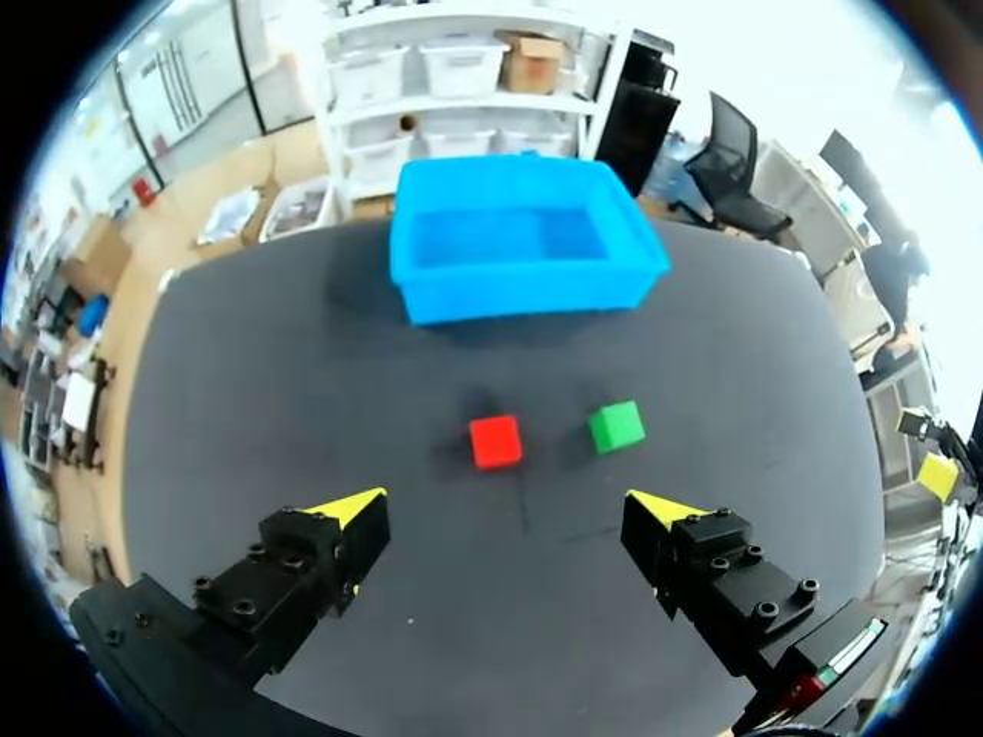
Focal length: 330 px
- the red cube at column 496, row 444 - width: 1.3 inches.
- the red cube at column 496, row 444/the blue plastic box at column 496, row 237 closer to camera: The red cube.
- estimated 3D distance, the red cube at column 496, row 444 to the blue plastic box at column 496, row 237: 8.7 inches.
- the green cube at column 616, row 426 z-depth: 9.0 inches.
